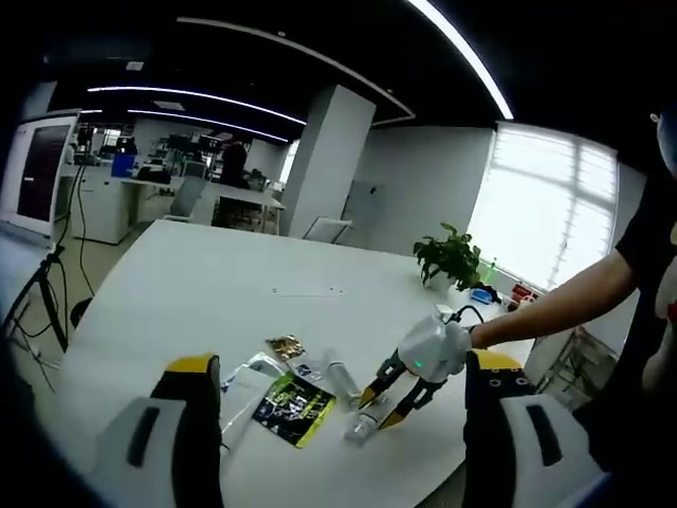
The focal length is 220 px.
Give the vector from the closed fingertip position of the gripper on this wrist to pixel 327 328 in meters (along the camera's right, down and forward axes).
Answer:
(-0.036, 0.131, 0.392)

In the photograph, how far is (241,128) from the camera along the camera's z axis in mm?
5146

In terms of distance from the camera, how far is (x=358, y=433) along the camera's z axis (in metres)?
0.233

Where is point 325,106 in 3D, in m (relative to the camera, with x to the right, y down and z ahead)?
(-0.255, -2.046, 2.629)

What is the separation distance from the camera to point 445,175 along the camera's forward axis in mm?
2684

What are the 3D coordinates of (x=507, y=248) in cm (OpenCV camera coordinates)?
(183.1, -5.5, 201.2)

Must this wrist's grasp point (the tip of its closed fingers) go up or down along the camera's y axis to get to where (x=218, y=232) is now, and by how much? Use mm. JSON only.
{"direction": "up", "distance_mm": 146}

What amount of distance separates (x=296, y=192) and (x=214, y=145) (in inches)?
116.87

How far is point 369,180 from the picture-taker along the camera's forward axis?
3873mm

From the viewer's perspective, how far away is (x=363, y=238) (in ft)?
12.612

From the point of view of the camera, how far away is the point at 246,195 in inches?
104.47

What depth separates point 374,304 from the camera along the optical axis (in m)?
0.724

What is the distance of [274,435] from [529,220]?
8.908 feet

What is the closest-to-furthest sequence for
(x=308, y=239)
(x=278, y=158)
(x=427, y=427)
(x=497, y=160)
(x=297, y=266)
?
(x=427, y=427) < (x=297, y=266) < (x=308, y=239) < (x=497, y=160) < (x=278, y=158)

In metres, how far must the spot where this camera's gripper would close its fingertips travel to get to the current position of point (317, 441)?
0.235

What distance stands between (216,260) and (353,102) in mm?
3042

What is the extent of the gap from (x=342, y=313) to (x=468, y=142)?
296.3cm

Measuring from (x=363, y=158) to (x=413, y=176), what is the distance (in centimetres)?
134.2

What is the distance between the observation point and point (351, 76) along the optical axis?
2.372 metres

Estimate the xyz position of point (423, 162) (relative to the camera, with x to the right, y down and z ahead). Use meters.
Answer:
(1.194, -1.351, 2.989)

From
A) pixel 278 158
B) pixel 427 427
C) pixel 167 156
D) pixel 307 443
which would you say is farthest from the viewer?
pixel 278 158

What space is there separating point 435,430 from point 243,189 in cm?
356.2

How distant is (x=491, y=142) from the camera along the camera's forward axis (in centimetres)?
212.1

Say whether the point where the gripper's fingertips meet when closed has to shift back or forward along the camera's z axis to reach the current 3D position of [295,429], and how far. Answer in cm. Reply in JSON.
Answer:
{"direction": "forward", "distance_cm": 11.0}

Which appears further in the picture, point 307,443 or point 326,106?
point 326,106

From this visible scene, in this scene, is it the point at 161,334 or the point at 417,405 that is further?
the point at 161,334
